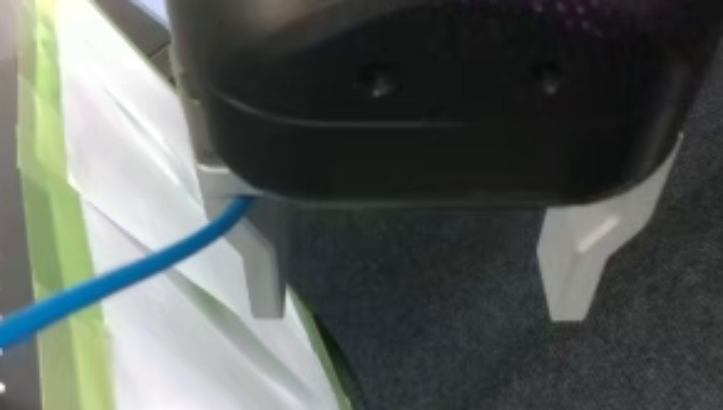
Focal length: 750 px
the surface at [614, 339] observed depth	60.3 cm
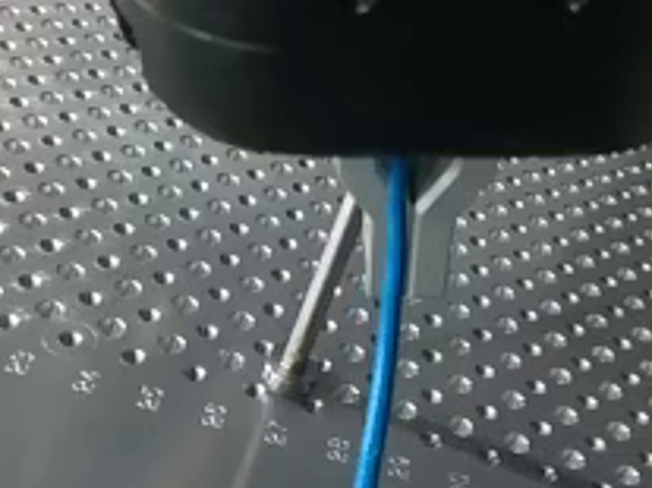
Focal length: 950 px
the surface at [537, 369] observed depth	35.5 cm
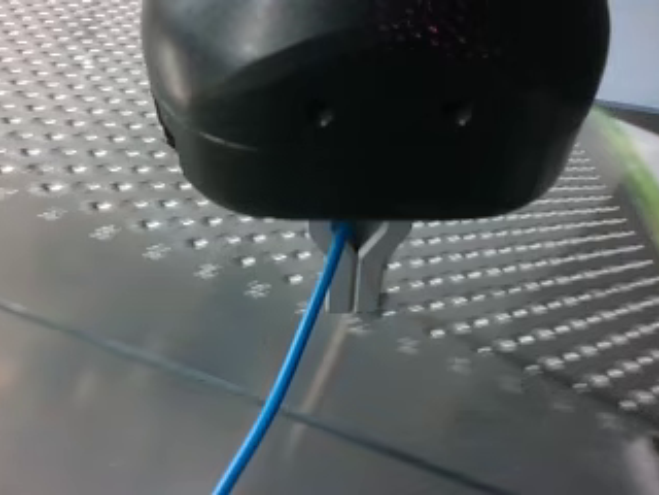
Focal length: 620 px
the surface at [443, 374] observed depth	22.8 cm
